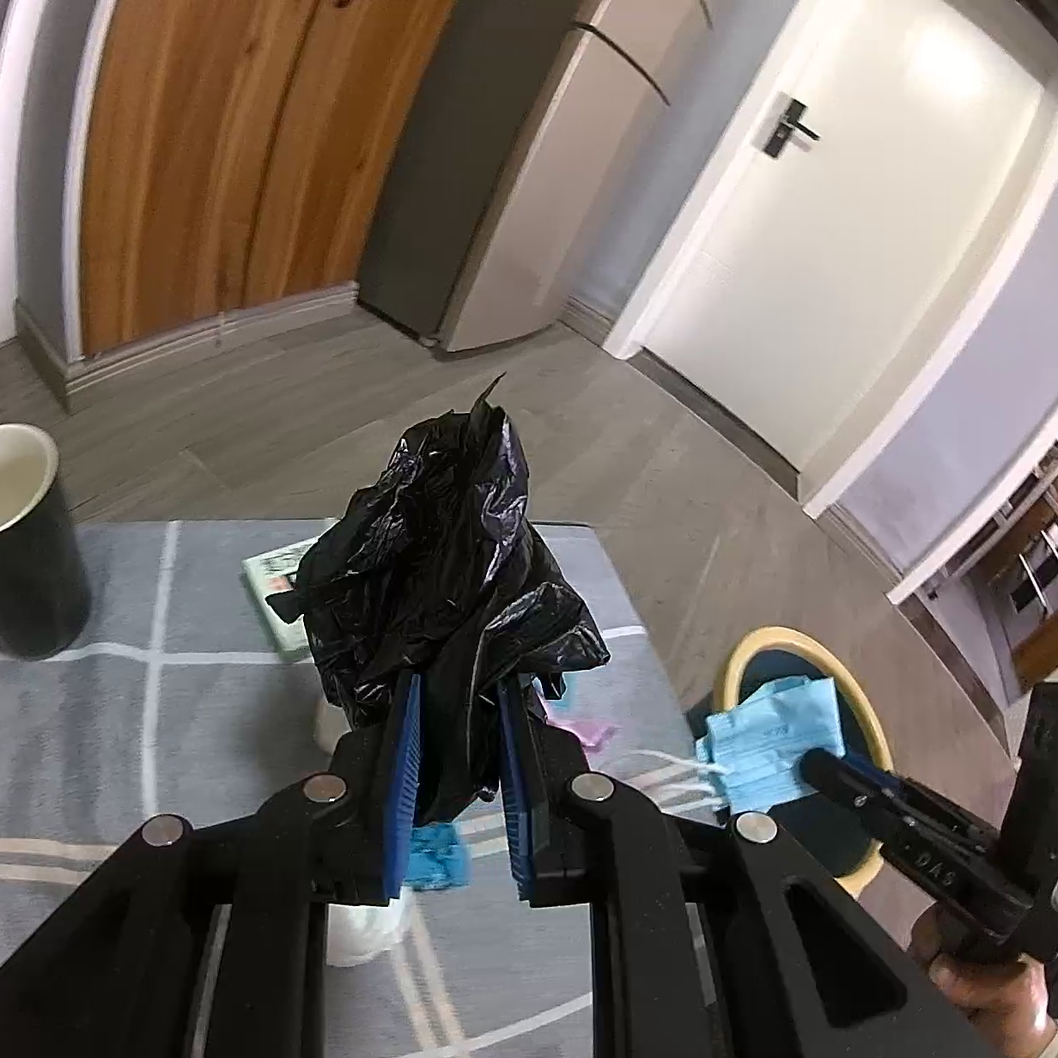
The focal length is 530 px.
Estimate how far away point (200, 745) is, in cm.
25.3
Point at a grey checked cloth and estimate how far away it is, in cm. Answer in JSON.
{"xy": [172, 707], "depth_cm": 25.9}
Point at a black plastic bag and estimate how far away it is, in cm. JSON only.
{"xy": [434, 575], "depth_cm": 12.2}
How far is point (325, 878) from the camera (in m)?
0.063
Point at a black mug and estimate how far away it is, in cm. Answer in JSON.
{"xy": [43, 598], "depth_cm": 21.5}
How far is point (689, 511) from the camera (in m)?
1.023
